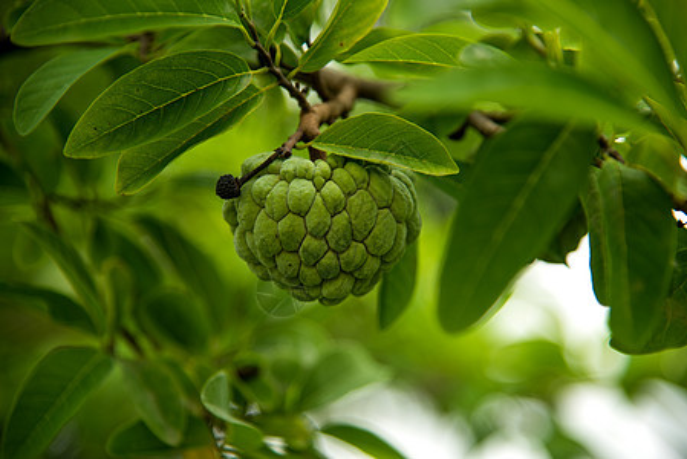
how wide is the sugar apple fruit at x=323, y=224, more than 20 cm?

no

Which of these two is further from the camera: the broad green leaf at x=525, y=94, the light green leaf at x=510, y=213? Use a full sentence.

Comparing the broad green leaf at x=525, y=94 with the light green leaf at x=510, y=213, the object at greater depth is the light green leaf.

